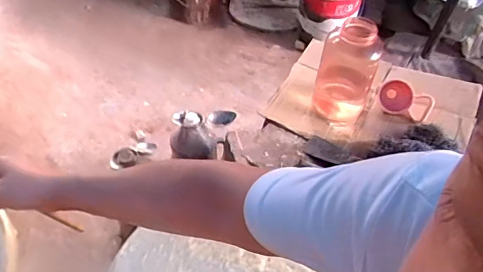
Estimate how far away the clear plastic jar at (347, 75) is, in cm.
89.9
